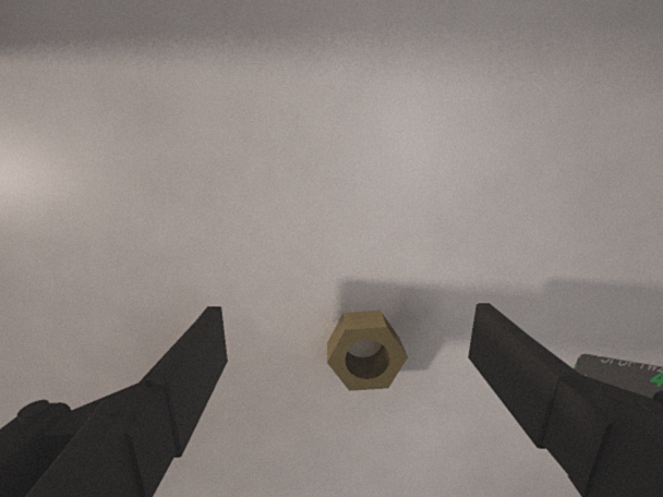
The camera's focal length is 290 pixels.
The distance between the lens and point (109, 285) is 141 mm.
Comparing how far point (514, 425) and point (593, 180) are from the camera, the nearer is point (593, 180).
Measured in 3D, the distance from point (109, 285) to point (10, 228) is 49 mm.
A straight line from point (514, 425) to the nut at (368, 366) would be 95 mm long.
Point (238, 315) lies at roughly 145 mm from the camera.
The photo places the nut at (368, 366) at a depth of 143 mm.
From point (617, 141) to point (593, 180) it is 18 mm.
